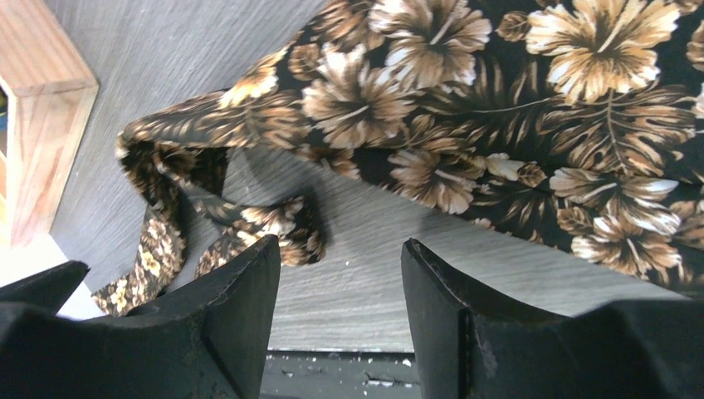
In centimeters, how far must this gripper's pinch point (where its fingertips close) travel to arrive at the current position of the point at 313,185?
4.0

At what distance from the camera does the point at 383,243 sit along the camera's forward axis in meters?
0.166

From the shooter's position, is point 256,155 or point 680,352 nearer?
point 680,352

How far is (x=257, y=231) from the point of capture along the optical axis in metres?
0.153

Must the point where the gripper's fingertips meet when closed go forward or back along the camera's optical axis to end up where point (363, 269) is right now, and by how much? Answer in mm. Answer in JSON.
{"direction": "forward", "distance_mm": 32}

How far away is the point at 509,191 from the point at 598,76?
37 mm

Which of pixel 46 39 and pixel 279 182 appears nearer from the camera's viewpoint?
pixel 279 182

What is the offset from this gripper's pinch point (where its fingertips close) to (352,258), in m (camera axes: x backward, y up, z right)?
(-0.033, -0.010, 0.005)

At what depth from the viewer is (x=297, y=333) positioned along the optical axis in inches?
9.74

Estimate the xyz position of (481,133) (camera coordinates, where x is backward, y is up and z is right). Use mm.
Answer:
(-97, 19, 36)

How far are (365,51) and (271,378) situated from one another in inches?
11.51

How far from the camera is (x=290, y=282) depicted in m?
0.224

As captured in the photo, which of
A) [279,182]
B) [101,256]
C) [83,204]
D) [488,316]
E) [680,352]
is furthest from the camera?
[101,256]

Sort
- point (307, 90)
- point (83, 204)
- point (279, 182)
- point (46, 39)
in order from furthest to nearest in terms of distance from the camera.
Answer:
point (83, 204) → point (46, 39) → point (279, 182) → point (307, 90)

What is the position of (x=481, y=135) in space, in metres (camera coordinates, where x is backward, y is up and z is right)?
(-0.097, 0.019, 0.037)

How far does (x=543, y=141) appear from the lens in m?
0.095

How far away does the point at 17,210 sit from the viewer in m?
0.379

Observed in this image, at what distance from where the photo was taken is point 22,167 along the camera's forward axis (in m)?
0.298

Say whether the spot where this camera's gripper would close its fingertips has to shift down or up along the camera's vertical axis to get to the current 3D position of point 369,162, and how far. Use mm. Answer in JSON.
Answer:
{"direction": "up", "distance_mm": 31}

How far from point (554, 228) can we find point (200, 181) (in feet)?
0.466

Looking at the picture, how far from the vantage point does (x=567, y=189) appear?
10.1cm

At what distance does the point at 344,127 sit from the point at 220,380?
69 mm

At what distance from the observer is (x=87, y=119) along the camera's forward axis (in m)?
0.285

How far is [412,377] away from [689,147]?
0.163 metres

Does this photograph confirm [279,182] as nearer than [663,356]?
No

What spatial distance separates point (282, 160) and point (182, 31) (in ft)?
0.273

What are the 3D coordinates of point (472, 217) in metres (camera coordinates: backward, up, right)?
(-0.110, -0.004, 0.038)
